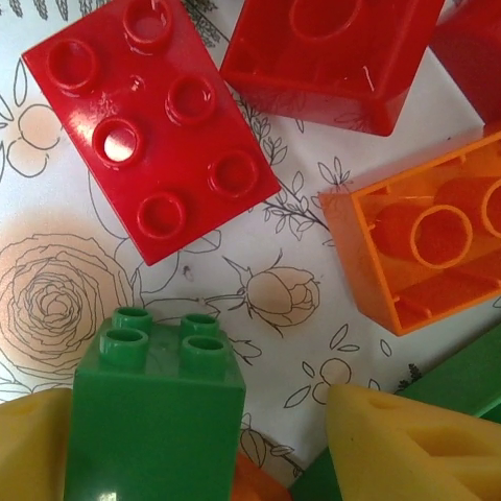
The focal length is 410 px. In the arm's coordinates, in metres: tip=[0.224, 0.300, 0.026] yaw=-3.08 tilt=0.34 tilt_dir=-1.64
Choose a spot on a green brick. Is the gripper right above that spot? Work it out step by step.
Green brick: pixel (160, 388)
Where the gripper would land: (202, 405)
Error right in the image ≈ -0.008 m
Error up in the image ≈ 0.013 m
Image right, in the arm's axes = (cos(yaw), sin(yaw)) = (cos(-3.08), sin(-3.08)) = (-0.998, -0.062)
Image up, in the arm's axes = (-sin(yaw), cos(yaw)) = (0.062, -0.998)
Move = error right × image right + error up × image up = -0.008 × (-0.998, -0.062) + 0.013 × (0.062, -0.998) = (0.009, -0.012) m
New position = tip + move = (0.224, 0.300) + (0.009, -0.012) = (0.233, 0.288) m
Length of the move = √(0.009² + (-0.012)²) = 0.015 m
Lined up (within 0.02 m)? 0.015 < 0.02, so yes
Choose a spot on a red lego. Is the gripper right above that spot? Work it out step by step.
Red lego: pixel (133, 84)
Where the gripper would land: (202, 405)
Error right in the image ≈ -0.013 m
Error up in the image ≈ 0.069 m
Image right, in the arm's axes = (cos(yaw), sin(yaw)) = (cos(-3.08), sin(-3.08)) = (-0.998, -0.062)
Image up, in the arm's axes = (-sin(yaw), cos(yaw)) = (0.062, -0.998)
Move = error right × image right + error up × image up = -0.013 × (-0.998, -0.062) + 0.069 × (0.062, -0.998) = (0.017, -0.068) m
New position = tip + move = (0.224, 0.300) + (0.017, -0.068) = (0.241, 0.232) m
Length of the move = √(0.017² + (-0.068)²) = 0.070 m
Lined up (within 0.02 m)? 0.070 ≥ 0.02, so no
